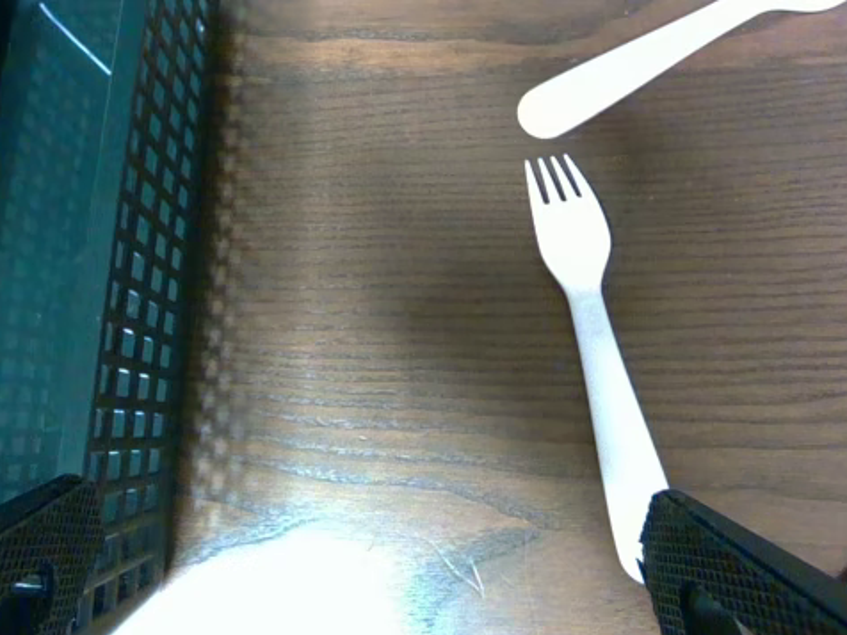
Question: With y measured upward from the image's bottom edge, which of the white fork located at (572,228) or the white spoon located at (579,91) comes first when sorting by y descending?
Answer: the white spoon

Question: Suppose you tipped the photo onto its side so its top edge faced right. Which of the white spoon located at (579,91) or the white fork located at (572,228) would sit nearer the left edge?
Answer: the white fork

